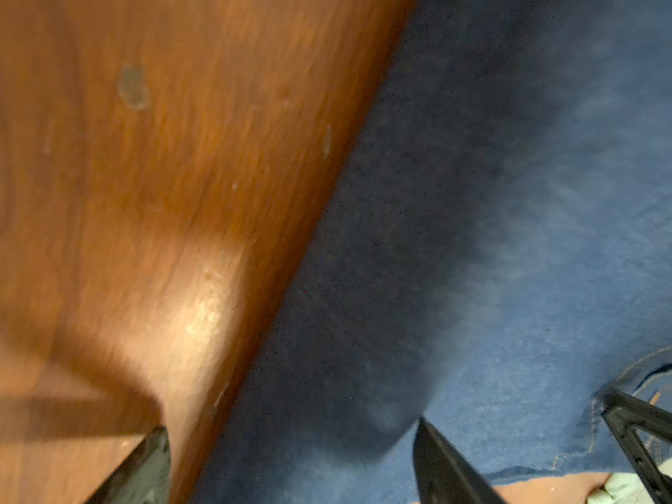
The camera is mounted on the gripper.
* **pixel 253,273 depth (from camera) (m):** 0.088
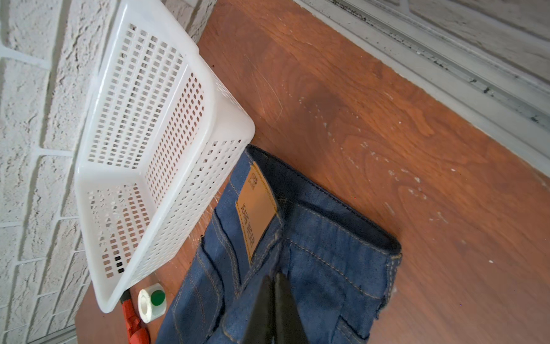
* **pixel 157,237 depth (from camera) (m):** 0.254
